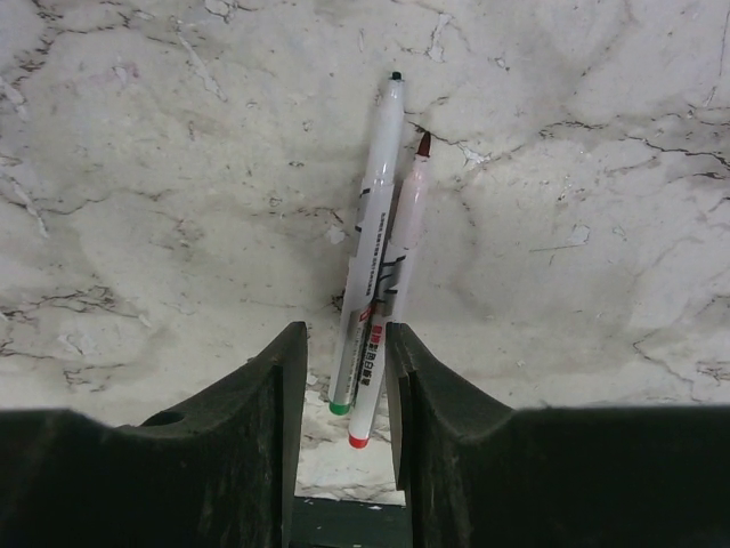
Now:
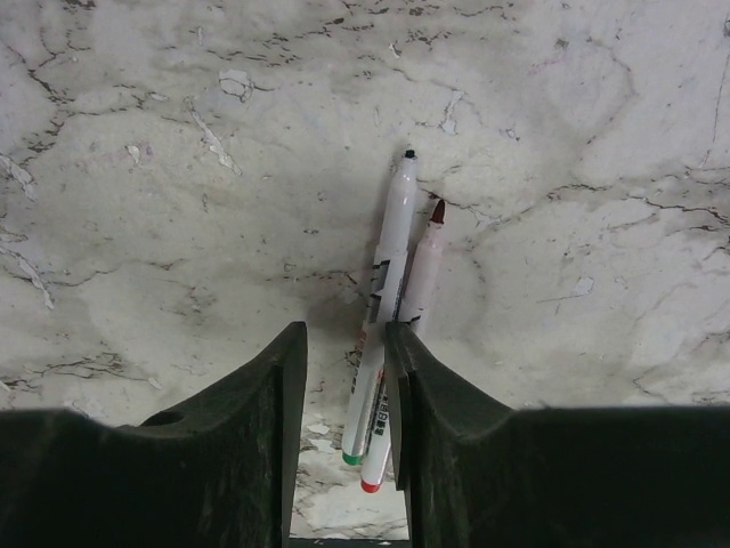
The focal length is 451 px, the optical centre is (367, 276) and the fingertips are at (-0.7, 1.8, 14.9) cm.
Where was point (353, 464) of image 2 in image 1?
[339, 414]
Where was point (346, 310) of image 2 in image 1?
[333, 250]
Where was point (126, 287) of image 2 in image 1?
[115, 217]
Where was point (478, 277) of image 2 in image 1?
[467, 221]
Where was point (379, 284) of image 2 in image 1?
[360, 215]
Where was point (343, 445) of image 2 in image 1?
[331, 396]
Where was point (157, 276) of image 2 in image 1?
[146, 207]
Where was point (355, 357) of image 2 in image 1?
[342, 302]
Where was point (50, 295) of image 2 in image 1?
[44, 222]
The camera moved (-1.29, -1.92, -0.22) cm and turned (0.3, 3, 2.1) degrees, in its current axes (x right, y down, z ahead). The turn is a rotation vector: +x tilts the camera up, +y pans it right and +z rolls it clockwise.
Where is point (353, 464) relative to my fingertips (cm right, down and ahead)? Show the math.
Match in image 1: (339, 414)
Lens distortion: small
Without the rotation = (339, 414) rotated by (-0.3, -3, -2.1) degrees = (320, 419)
Disparity in y = 419 − 464 = -45 px
Pixels from centre = 419 − 276 = 143 px
Depth = (focal length × move down − pixels from centre × move ahead) / disparity = (451 × (-1.92) − 143 × (-0.22)) / (-45) = (-865.92 − (-31.46)) / (-45) = -834.46 / (-45) = 18.5 cm
Right of the camera = (x − centre x) × depth / focal length = (353 − 367) × 18.5 / 451 = -0.6 cm
Down from the camera = (y − centre y) × depth / focal length = (464 − 276) × 18.5 / 451 = 7.7 cm
Offset = (right, down, depth) − fingertips = (-0.6, 7.7, 18.5) − (-0.7, 1.8, 14.9) = (0.1, 5.9, 3.6) cm
Between the fingers? no
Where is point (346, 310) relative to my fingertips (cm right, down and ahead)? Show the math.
Match in image 1: (333, 250)
Lens distortion: small
Without the rotation = (333, 250) rotated by (-0.3, -3, -2.1) degrees = (308, 254)
Disparity in y = 254 − 310 = -56 px
Pixels from centre = 254 − 276 = -22 px
Depth = (focal length × move down − pixels from centre × move ahead) / disparity = (451 × (-1.92) − (-22) × (-0.22)) / (-56) = (-865.92 − 4.84) / (-56) = -870.76 / (-56) = 15.5 cm
Right of the camera = (x − centre x) × depth / focal length = (346 − 367) × 15.5 / 451 = -0.7 cm
Down from the camera = (y − centre y) × depth / focal length = (310 − 276) × 15.5 / 451 = 1.2 cm
Offset = (right, down, depth) − fingertips = (-0.7, 1.2, 15.5) − (-0.7, 1.8, 14.9) = (0.0, -0.6, 0.6) cm
Between the fingers? maybe
